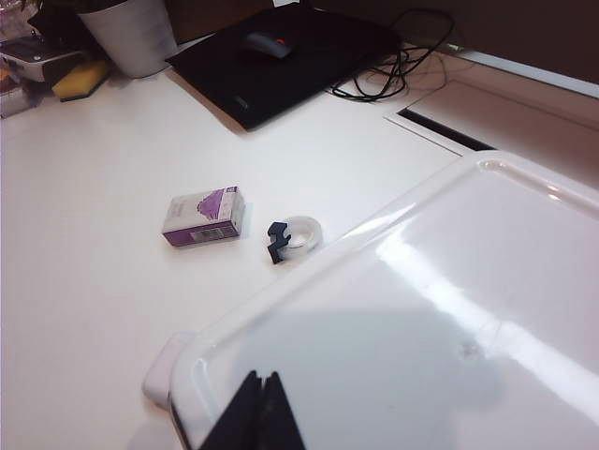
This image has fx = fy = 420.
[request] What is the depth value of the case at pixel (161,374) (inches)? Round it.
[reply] Depth: 12 in.
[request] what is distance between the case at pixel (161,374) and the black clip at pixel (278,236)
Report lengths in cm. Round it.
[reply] They're about 15 cm apart.
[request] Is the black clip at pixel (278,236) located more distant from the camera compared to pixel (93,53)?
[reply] nope
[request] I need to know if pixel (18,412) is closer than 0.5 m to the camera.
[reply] yep
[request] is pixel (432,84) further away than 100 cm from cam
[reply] nope
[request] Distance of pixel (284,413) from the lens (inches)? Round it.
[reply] The camera is 3 in from pixel (284,413).
